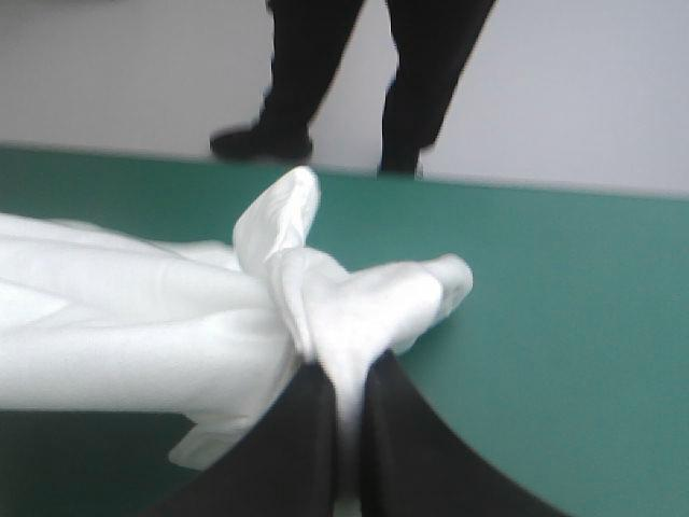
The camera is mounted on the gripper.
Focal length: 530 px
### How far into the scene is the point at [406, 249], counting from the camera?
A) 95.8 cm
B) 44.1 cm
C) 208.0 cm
B)

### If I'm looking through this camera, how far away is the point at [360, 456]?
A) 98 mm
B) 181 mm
A)

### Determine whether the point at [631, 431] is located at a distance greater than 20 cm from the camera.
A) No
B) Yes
B)

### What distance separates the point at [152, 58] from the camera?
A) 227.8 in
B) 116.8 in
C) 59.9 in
C)

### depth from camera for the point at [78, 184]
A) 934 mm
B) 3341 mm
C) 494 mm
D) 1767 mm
C)

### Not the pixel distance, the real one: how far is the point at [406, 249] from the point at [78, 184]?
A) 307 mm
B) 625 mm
A)

